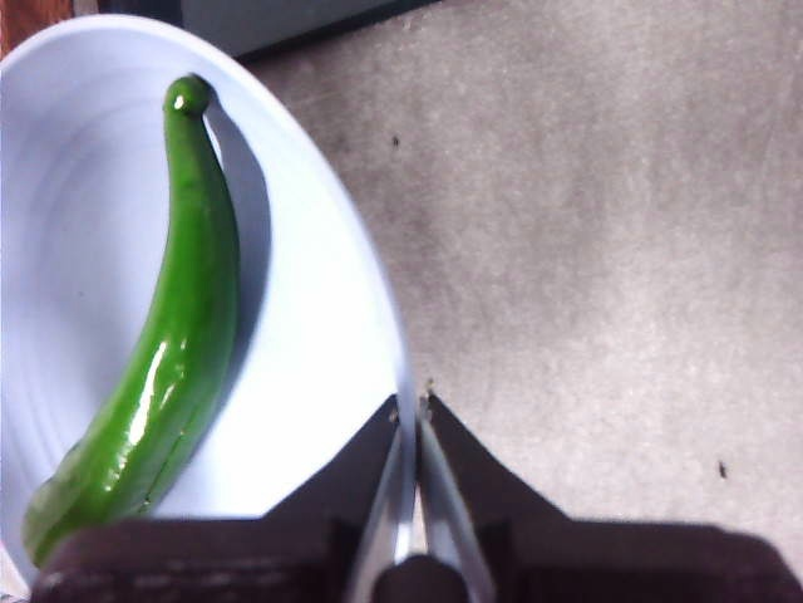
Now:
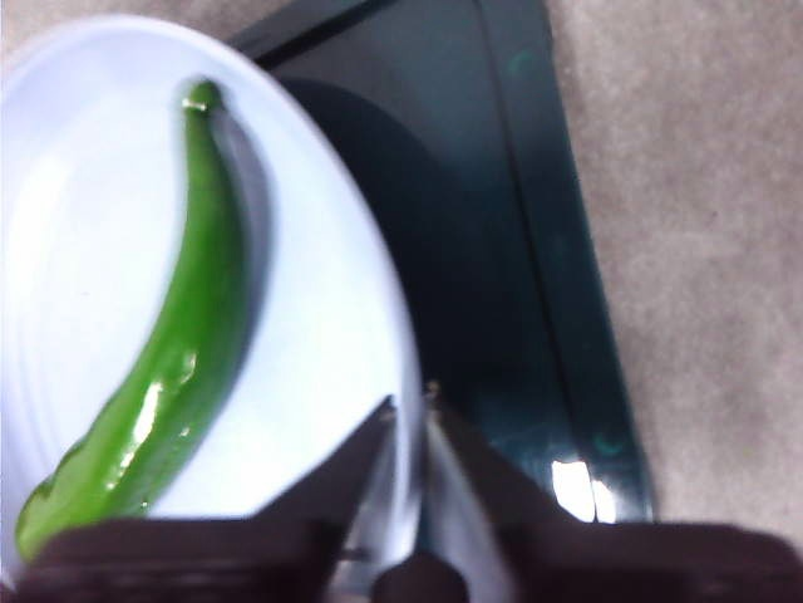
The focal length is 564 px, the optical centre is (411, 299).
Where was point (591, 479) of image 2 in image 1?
out of view
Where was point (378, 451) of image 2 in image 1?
on the gripper
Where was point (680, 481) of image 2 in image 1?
out of view
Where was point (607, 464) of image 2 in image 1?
out of view
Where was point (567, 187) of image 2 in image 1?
out of view
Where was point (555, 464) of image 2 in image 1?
out of view
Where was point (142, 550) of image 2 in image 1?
on the gripper
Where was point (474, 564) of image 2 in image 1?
on the gripper
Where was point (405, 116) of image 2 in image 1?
out of view
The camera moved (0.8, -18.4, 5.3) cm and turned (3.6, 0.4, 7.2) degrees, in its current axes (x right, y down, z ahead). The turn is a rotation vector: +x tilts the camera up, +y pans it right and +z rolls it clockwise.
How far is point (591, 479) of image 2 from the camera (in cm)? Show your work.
Match in image 1: out of view, so can't triangulate
Depth by eye ≈ 13.0 cm
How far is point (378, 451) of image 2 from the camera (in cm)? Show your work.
Match in image 1: it moves with the camera, so can't triangulate
Depth by eye ≈ 10.0 cm
